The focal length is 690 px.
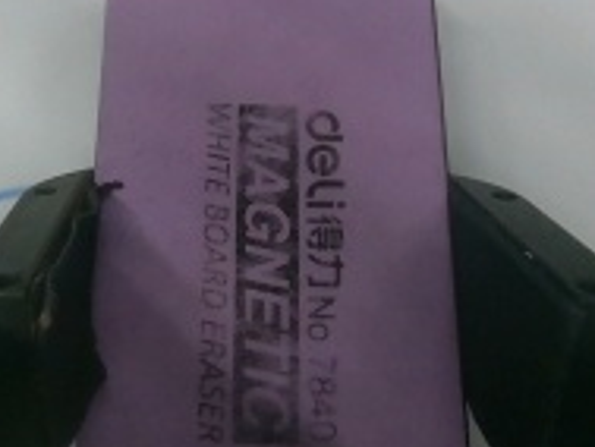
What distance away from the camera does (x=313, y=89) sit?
0.087 metres

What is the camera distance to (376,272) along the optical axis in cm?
8.4

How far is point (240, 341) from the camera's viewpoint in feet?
0.267

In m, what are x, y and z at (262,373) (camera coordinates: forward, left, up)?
(0.081, 0.004, -0.017)

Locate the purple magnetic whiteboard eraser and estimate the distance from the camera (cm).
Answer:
(272,225), 8.4 cm

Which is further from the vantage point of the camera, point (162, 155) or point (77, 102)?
point (77, 102)

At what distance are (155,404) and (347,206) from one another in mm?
33

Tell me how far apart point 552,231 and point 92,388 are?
5.6 cm

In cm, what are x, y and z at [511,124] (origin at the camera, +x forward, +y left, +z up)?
(13.2, -3.8, 1.8)

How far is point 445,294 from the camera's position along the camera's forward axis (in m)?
0.085

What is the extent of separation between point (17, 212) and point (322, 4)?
4.7 cm

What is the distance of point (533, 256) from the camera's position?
77 mm

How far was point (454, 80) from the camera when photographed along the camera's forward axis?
132 mm

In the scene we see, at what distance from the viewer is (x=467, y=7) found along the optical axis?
0.446ft

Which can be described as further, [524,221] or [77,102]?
[77,102]

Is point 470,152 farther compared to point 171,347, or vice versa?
point 470,152

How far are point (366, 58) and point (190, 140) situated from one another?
2.5 cm

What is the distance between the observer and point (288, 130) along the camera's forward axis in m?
0.086
